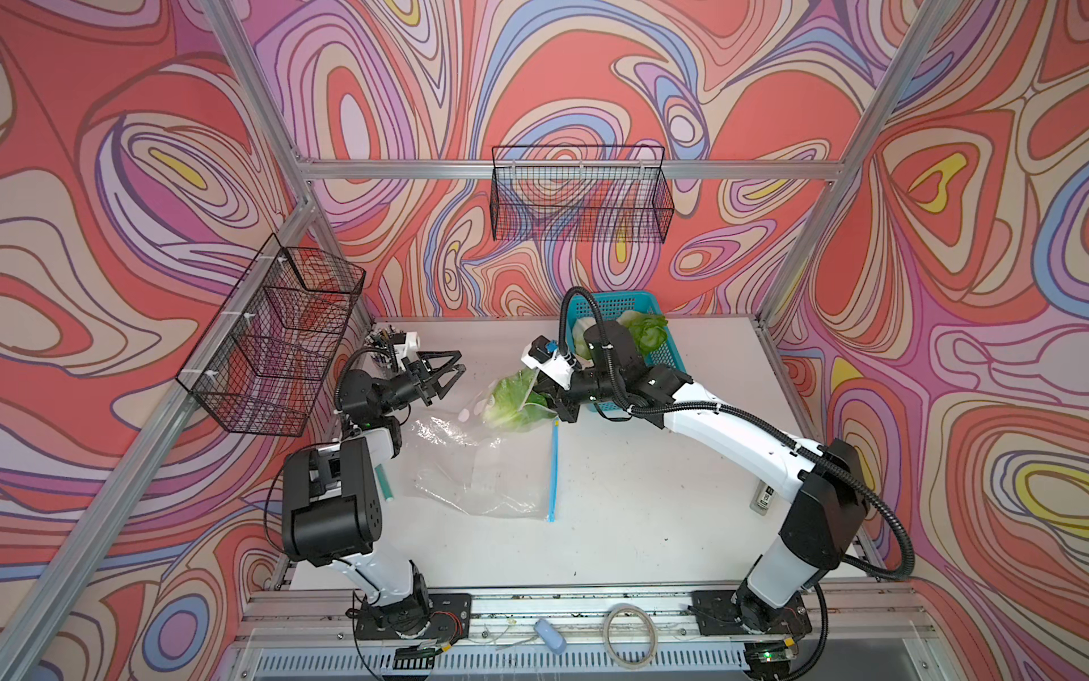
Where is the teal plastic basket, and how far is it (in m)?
(668, 354), 1.031 m
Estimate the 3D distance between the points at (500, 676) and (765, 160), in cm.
114.5
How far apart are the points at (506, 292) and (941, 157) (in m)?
0.938
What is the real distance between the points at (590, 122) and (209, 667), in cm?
119.5
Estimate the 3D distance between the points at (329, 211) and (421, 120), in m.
0.327
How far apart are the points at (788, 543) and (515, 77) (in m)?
0.896
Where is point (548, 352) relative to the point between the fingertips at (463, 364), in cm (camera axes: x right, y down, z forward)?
16.6, -2.0, -16.7
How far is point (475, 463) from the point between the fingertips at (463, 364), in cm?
25.3
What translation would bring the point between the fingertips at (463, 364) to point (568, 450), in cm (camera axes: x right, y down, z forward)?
21.2, 20.0, 14.1
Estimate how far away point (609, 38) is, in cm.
76.0
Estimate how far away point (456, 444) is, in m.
0.954
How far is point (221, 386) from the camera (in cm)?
67.1
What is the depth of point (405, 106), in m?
0.838
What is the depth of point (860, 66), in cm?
78.8
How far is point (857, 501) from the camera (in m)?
0.469
